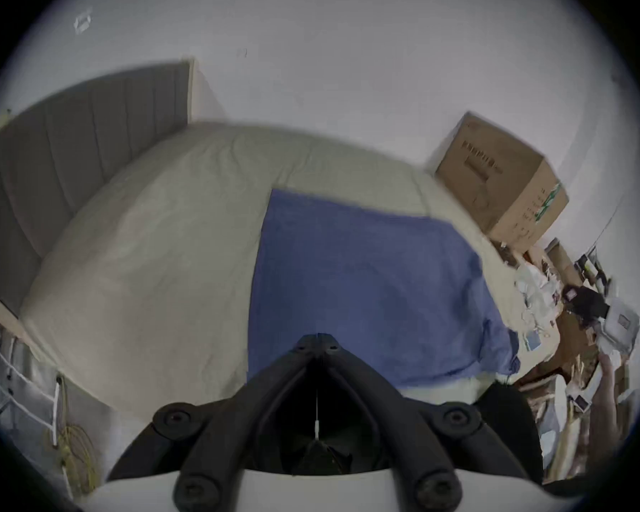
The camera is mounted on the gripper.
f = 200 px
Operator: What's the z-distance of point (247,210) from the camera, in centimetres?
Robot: About 42.1 cm
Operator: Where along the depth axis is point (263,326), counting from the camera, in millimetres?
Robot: About 273 mm
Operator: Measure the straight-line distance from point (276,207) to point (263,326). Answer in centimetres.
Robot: About 27.6 cm
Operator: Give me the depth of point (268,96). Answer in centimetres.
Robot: About 79.6 cm
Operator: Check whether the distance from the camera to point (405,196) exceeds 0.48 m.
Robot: Yes
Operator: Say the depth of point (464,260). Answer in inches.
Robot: About 20.5 in
